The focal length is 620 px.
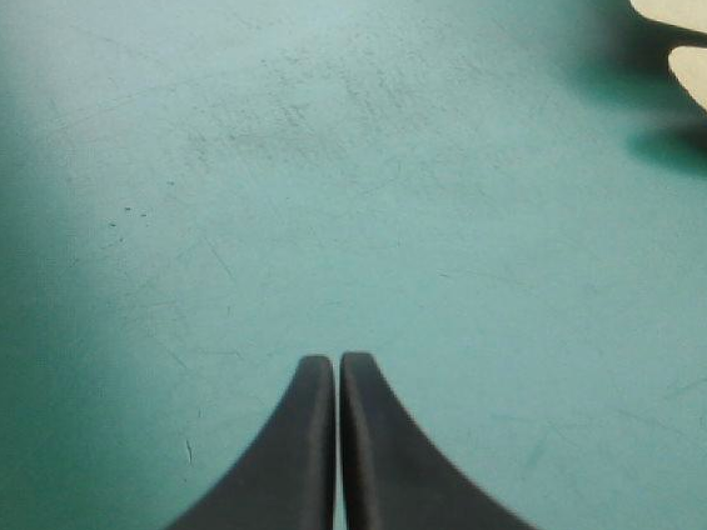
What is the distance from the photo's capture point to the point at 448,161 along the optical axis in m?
0.378

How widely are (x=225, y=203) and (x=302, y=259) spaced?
0.059 meters

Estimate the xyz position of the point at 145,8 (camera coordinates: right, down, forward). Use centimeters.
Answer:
(-16.1, -20.0, 46.9)

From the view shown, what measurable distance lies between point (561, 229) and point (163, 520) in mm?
246

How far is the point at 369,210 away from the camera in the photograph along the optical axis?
0.347 meters

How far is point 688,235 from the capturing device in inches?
13.83

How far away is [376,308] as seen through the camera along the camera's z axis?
0.305 metres

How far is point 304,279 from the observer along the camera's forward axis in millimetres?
313

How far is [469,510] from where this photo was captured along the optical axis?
70mm

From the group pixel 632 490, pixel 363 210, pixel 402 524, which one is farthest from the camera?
pixel 363 210

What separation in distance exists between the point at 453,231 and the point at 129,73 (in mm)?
248

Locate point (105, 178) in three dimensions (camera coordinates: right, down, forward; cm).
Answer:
(-14.1, -5.0, 34.8)

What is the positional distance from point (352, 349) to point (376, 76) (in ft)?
0.731

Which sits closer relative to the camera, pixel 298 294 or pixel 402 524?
pixel 402 524

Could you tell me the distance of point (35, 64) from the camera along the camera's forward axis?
0.413m

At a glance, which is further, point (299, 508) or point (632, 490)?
point (632, 490)

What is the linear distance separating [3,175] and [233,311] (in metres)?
0.165

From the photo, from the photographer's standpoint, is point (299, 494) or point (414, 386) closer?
point (299, 494)

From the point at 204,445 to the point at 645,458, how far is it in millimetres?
181

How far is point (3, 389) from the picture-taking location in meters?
0.264

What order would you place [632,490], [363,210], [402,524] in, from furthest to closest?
[363,210] > [632,490] > [402,524]

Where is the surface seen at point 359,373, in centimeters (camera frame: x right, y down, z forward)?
(0.1, 1.9, 10.7)

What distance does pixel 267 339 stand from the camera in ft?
0.947
